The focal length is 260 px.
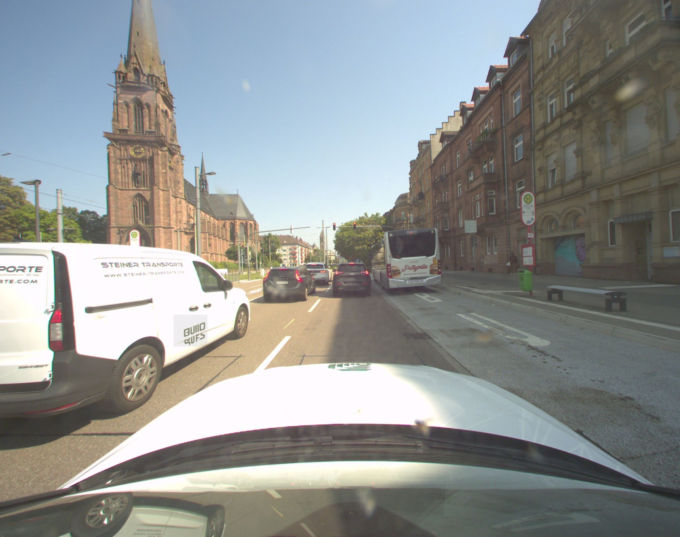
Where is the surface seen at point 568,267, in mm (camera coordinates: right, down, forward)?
(14809, -60, 16785)

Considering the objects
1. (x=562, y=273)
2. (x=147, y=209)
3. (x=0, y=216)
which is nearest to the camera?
(x=562, y=273)

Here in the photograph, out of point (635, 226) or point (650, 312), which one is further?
point (635, 226)

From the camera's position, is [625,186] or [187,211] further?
[187,211]

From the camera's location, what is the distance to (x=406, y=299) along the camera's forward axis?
1098 centimetres

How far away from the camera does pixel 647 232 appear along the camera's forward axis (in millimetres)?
12046

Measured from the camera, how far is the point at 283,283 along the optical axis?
35.4 ft

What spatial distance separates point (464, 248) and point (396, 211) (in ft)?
138

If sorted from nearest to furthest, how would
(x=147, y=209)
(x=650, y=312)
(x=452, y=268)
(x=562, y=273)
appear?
1. (x=650, y=312)
2. (x=562, y=273)
3. (x=452, y=268)
4. (x=147, y=209)

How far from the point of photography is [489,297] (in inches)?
352

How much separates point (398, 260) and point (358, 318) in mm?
5395

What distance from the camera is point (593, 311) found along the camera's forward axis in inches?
236

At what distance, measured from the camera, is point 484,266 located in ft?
82.4

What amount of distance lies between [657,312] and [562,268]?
13.9m

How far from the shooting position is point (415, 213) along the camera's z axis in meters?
50.7

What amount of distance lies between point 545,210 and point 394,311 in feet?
52.4

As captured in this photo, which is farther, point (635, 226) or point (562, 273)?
point (562, 273)

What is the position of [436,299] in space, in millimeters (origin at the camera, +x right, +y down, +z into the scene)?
(3761, 1167, 10217)

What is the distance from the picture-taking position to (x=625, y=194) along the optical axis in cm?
1202

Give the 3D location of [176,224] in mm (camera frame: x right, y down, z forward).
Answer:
(-43350, -11509, 71149)

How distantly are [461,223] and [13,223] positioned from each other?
71069 millimetres

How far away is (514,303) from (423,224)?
38821mm

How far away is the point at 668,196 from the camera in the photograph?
416 inches
